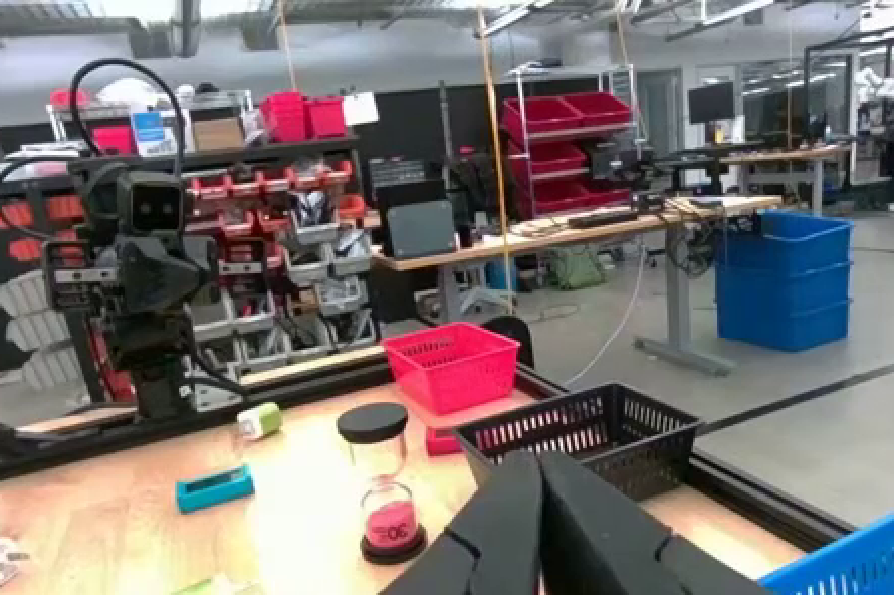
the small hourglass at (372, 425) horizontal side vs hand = left
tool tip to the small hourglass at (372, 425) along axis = 27cm
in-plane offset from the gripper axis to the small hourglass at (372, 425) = left 7cm, down 12cm
